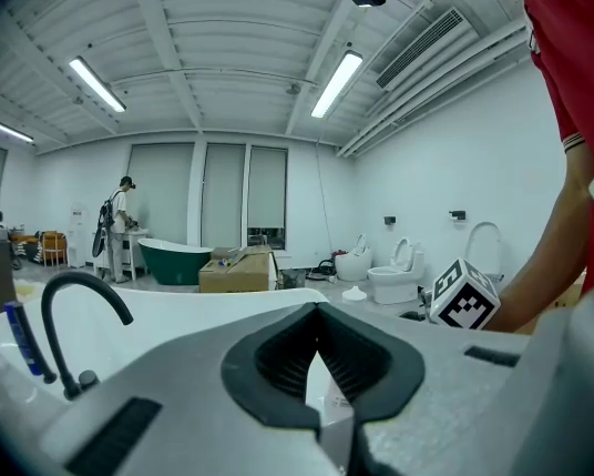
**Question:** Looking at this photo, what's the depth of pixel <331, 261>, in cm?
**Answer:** 340.4 cm.

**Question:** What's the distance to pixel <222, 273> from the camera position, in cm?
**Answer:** 172.1 cm.

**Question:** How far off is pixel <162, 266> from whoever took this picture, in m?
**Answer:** 2.268 m.

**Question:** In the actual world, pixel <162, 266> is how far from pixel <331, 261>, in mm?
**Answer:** 3038 mm.

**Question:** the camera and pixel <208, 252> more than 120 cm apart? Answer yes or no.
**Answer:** Yes.

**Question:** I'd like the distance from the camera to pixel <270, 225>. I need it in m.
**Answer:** 3.382 m.

